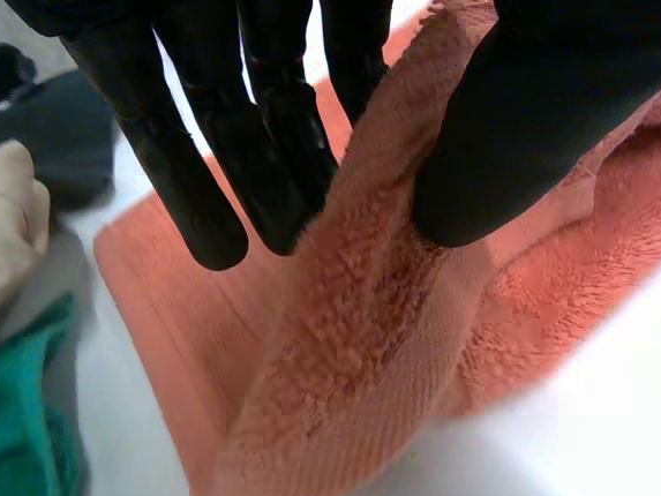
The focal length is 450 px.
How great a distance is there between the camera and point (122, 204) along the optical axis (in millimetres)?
305

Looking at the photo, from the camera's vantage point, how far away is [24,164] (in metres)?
0.198

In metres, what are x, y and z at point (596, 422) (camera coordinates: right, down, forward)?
(0.093, 0.061, 0.155)

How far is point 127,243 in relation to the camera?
26.2 cm

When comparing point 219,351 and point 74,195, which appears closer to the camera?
point 219,351

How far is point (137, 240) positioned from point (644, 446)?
0.255 meters

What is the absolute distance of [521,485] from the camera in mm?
150

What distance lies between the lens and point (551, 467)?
0.495 feet

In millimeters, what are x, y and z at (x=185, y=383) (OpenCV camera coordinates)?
(-63, 59, 197)

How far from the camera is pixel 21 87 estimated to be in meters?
0.339

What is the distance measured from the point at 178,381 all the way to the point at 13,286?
0.244 ft

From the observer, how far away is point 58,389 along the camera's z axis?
0.685 feet

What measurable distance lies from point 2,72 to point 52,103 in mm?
36

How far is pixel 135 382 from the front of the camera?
0.663ft

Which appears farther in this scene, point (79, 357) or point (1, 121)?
point (1, 121)

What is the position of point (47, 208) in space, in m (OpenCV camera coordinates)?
(-0.134, -0.019, 0.215)

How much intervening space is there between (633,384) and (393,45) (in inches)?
10.64

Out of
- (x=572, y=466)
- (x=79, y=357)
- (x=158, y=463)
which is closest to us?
(x=572, y=466)

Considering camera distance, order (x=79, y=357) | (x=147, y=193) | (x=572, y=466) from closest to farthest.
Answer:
(x=572, y=466), (x=79, y=357), (x=147, y=193)

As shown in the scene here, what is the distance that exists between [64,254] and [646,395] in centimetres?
30.9

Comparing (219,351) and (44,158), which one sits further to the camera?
(44,158)

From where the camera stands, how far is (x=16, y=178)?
190 millimetres

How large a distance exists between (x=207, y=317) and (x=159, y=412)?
4.6cm
